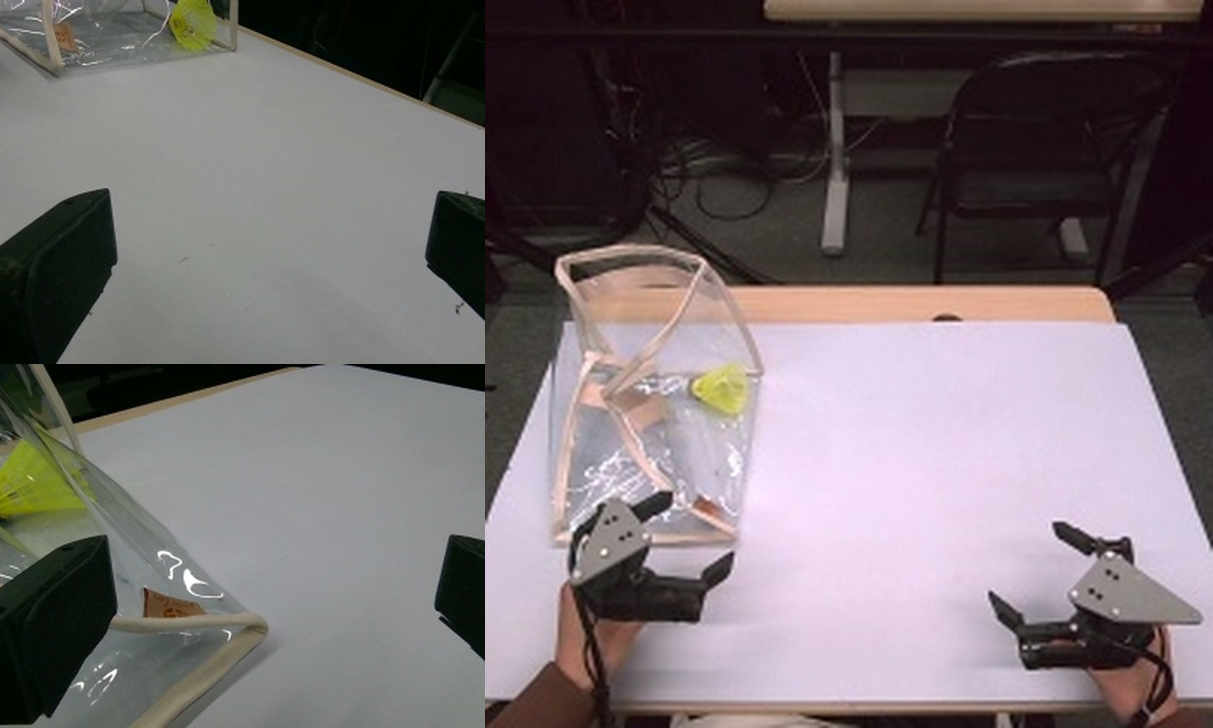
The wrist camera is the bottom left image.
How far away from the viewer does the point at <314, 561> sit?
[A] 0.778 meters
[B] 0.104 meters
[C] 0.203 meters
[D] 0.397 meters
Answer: [C] 0.203 meters
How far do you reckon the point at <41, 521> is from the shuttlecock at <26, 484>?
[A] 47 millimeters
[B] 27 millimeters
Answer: [B] 27 millimeters
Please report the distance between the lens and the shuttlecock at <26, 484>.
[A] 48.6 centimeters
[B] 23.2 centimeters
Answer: [B] 23.2 centimeters
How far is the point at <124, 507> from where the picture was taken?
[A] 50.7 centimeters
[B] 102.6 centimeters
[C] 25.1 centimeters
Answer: [C] 25.1 centimeters
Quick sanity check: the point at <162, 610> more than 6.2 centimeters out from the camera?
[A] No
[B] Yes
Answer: [B] Yes
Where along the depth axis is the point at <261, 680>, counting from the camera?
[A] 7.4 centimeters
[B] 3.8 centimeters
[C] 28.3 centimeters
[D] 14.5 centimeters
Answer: [D] 14.5 centimeters
